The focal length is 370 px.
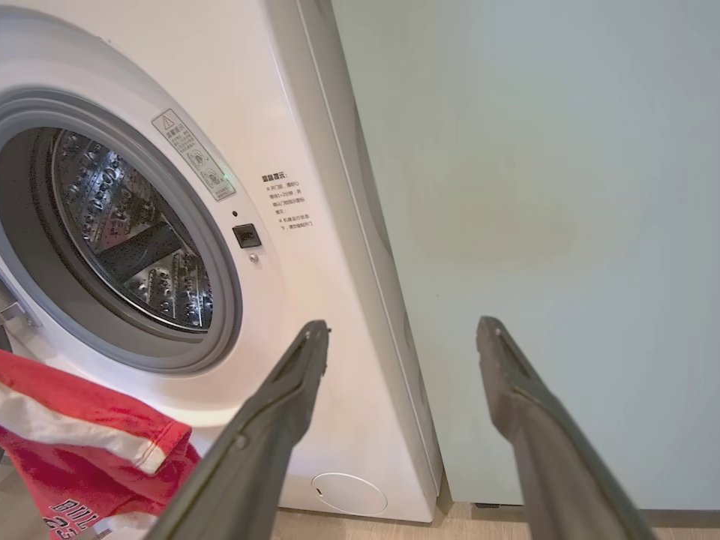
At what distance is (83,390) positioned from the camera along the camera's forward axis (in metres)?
0.299

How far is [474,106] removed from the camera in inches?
9.37

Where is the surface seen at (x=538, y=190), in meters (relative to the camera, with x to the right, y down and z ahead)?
(0.129, -0.057, 0.252)

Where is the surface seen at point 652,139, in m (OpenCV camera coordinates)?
(0.190, -0.085, 0.218)

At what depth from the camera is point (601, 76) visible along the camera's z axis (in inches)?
8.25

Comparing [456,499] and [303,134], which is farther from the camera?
[456,499]

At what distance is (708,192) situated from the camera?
22.2 centimetres

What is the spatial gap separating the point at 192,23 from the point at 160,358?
40.5 cm

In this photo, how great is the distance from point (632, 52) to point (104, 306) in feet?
2.175

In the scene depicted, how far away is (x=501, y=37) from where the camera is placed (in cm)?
21.5

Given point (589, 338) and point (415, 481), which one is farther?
point (415, 481)

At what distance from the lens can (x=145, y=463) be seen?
31.0cm

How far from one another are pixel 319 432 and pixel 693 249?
424mm

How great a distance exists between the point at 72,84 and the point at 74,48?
0.109 feet

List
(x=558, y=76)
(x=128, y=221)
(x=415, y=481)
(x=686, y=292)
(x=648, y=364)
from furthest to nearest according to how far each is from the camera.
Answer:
(x=128, y=221), (x=415, y=481), (x=648, y=364), (x=686, y=292), (x=558, y=76)

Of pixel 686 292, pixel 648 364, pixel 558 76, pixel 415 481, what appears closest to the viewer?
pixel 558 76

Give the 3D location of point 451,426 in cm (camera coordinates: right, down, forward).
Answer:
(10.1, 17.4, 39.7)

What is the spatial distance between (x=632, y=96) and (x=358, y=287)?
246 millimetres

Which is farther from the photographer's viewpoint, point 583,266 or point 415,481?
point 415,481

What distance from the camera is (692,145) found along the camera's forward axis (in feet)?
0.695

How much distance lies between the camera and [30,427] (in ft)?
0.897

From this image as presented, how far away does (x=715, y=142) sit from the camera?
20.8cm

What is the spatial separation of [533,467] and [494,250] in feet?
0.778
